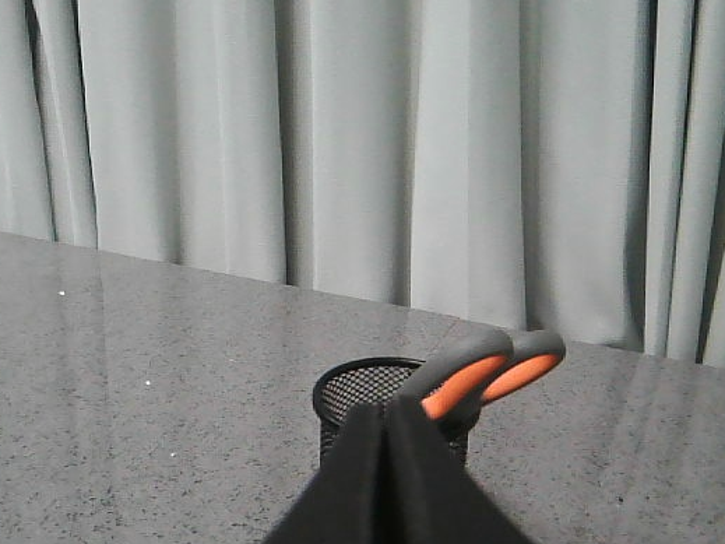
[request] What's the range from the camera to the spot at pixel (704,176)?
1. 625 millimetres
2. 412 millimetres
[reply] 1
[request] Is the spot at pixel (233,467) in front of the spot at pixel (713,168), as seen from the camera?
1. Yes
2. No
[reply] 1
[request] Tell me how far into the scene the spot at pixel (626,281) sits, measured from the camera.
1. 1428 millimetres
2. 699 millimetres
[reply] 2
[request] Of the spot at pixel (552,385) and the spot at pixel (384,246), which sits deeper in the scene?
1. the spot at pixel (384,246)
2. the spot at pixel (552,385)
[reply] 1
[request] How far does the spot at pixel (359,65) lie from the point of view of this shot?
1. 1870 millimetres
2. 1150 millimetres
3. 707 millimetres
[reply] 3
